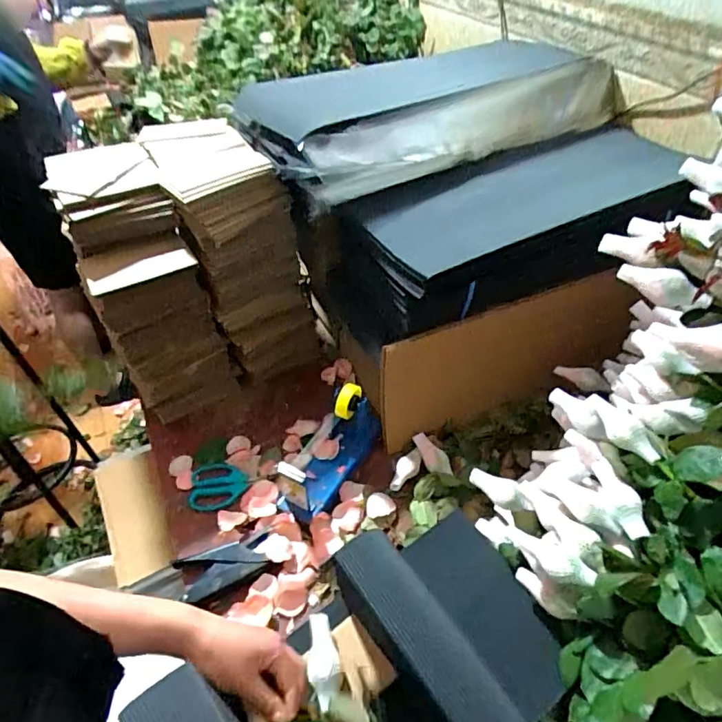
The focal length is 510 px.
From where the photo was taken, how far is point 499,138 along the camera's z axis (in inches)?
32.55

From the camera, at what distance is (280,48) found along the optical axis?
1.241 m

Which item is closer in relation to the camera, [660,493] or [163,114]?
[660,493]

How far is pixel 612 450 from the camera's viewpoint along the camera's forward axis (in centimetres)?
54.1

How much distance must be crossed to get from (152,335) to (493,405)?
21.35 inches

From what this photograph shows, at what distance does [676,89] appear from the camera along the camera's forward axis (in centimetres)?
79.4

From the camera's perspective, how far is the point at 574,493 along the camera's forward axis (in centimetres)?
55.5

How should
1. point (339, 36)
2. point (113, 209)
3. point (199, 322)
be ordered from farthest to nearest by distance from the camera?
point (339, 36) → point (199, 322) → point (113, 209)

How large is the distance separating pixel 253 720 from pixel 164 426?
1.588 feet

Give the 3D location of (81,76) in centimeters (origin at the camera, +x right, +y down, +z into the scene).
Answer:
(-83.8, -85.3, 153.8)

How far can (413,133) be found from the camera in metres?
0.710

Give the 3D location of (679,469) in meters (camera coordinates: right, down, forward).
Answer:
(0.288, 0.098, 0.464)

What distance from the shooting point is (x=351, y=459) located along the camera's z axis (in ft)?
2.535

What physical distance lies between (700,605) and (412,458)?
0.413 m

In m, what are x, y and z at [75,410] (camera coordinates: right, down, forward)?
(-1.099, 0.190, 1.973)

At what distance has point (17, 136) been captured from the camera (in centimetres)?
128.9

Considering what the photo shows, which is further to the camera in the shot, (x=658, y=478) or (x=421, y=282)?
(x=421, y=282)

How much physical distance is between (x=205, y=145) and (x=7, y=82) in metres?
0.592

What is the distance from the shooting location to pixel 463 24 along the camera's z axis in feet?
3.662

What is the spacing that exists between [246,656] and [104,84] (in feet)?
5.771

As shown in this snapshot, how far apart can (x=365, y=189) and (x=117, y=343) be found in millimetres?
421

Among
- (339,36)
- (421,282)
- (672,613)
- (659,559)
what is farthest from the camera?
(339,36)
